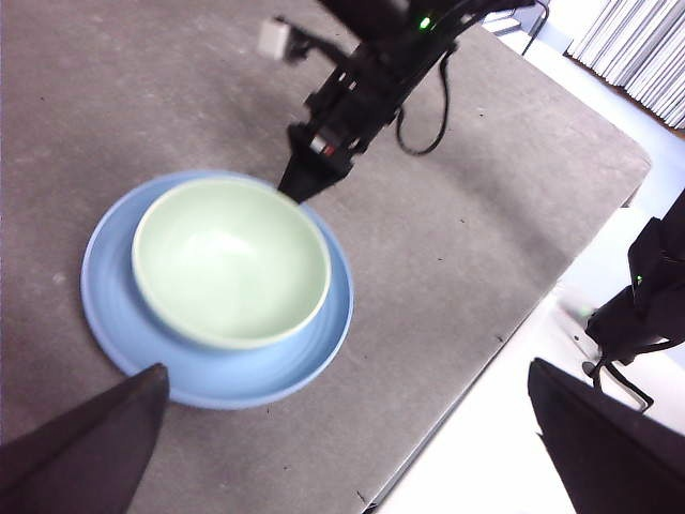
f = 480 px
Question: I'm wondering whether the green bowl is less wide than 200 mm.
Answer: yes

Question: Which is nearest the camera out of the blue plate and the green bowl?
Answer: the blue plate

